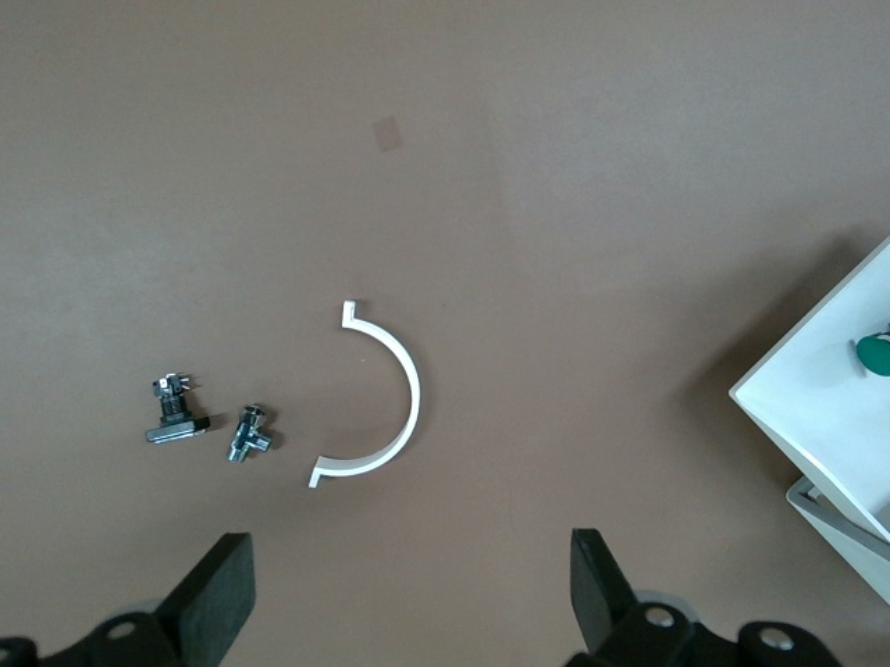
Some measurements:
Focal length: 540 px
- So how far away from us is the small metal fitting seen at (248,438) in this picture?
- approx. 21.6in
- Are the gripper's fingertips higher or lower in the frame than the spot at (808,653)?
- higher
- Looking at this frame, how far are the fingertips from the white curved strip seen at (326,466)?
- approx. 16.3in
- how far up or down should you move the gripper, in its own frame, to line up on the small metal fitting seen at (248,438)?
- down: 2.8in
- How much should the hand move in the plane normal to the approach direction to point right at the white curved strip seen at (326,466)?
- left: 4.6in and down: 4.0in
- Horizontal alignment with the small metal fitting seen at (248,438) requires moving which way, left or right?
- left
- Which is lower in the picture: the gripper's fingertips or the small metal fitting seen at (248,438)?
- the gripper's fingertips
